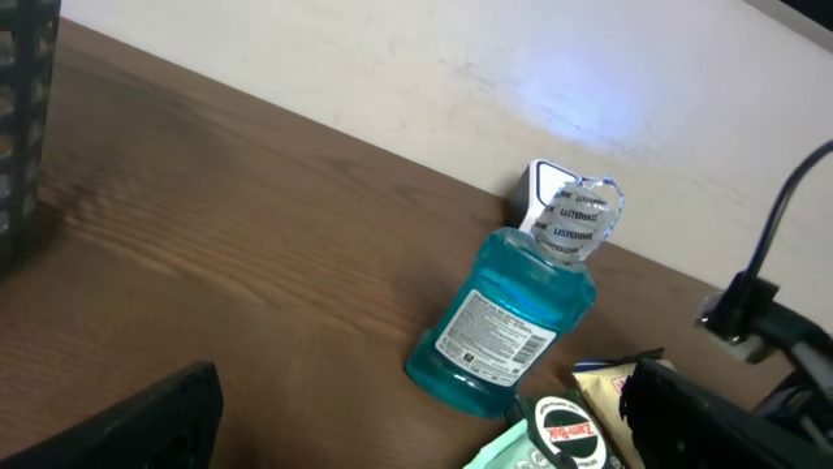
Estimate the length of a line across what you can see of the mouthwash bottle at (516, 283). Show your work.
Physical size ~ 7.1 cm
Opposite edges: (478, 255), (575, 325)
Size in pixels = sqrt((575 - 478)**2 + (325 - 255)**2) = 120 px
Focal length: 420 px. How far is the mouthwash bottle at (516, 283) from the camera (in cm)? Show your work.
Depth = focal length * physical size / size in pixels = 420 * 7.1 / 120 = 24.9 cm
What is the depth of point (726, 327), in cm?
25.4
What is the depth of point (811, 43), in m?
0.534
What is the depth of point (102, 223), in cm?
30.2
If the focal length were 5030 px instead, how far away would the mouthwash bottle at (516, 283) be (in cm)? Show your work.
Depth = focal length * physical size / size in pixels = 5030 * 7.1 / 120 = 297.6 cm
